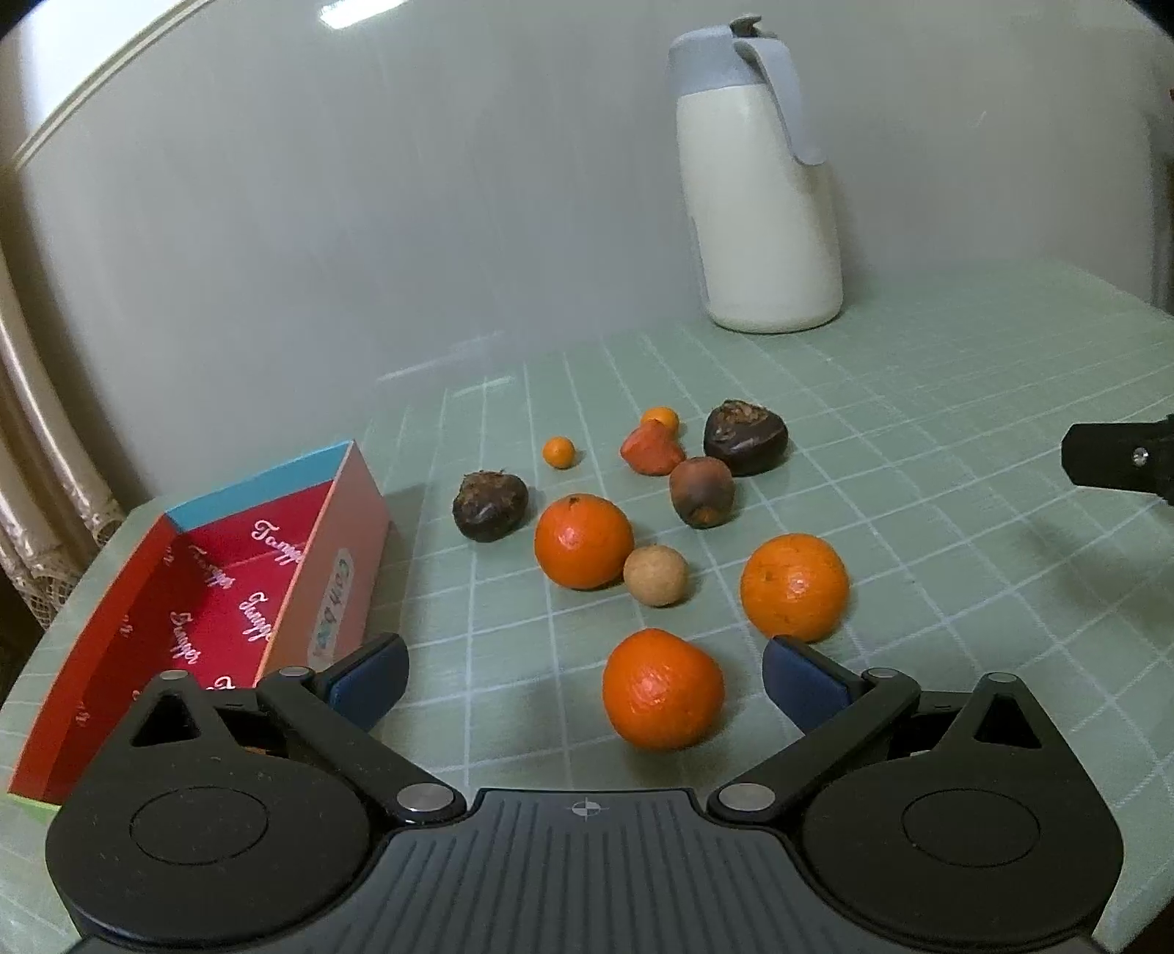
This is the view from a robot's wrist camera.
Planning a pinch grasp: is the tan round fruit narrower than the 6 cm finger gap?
yep
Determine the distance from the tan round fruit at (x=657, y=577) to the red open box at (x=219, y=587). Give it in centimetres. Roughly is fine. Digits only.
29
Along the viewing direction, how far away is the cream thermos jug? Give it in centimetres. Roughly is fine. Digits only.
35
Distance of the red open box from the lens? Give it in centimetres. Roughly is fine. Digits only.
31
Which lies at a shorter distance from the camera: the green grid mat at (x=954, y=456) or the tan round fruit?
tan round fruit
